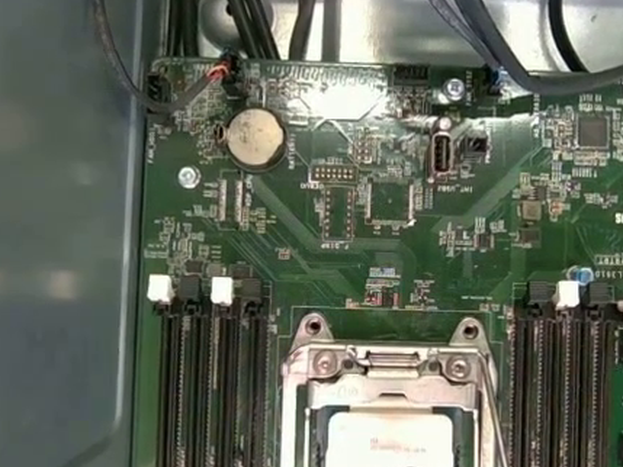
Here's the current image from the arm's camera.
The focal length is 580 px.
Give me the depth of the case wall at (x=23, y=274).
Approx. 5.7 inches.
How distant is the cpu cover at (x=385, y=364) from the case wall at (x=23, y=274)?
Approx. 4.5 inches.
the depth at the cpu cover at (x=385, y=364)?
Approx. 7.7 inches.
